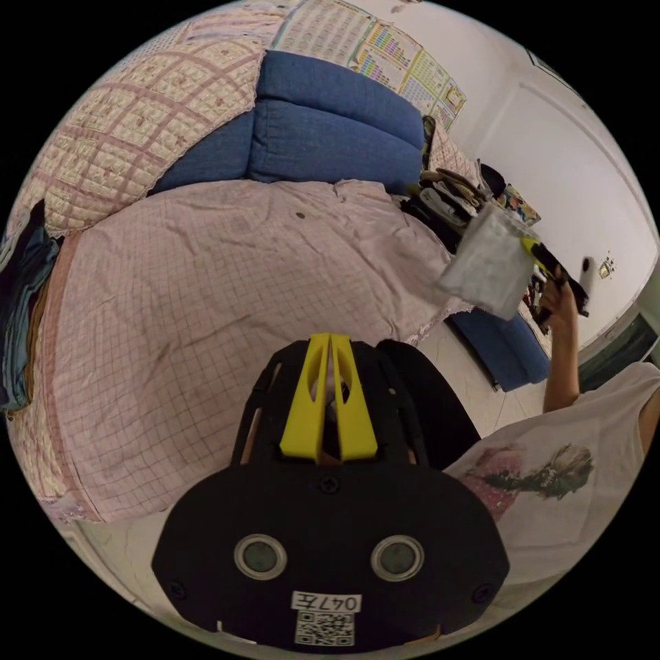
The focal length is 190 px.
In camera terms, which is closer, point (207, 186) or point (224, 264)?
point (224, 264)

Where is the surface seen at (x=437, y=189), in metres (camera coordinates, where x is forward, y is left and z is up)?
(1.617, -1.161, 1.665)

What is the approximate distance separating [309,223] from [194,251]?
2.624 ft

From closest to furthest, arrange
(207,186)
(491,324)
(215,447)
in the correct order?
1. (215,447)
2. (207,186)
3. (491,324)

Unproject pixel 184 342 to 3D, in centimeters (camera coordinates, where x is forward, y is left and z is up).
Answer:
(59.9, 56.8, -2.2)

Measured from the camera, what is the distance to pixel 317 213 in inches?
53.07

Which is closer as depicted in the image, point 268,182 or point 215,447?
point 215,447

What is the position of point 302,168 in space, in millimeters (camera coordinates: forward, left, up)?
(1452, 322, 1645)

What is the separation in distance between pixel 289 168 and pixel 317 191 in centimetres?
37.1

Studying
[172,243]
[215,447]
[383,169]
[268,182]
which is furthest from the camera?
[383,169]

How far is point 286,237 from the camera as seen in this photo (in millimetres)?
1071

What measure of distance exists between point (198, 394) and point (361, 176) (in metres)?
2.577

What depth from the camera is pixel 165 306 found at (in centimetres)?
62.9

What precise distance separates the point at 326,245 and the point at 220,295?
732mm

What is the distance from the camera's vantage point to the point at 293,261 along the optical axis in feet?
3.227

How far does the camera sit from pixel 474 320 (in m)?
3.204

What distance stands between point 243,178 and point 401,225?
1.687 m

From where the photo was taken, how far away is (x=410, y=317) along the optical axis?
1112 mm

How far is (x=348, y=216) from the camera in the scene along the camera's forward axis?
148.2cm

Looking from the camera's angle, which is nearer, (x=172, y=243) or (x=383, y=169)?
(x=172, y=243)

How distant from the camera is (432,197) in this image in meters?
1.720

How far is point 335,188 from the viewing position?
5.619 ft

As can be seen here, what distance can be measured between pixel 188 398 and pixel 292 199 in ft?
5.283
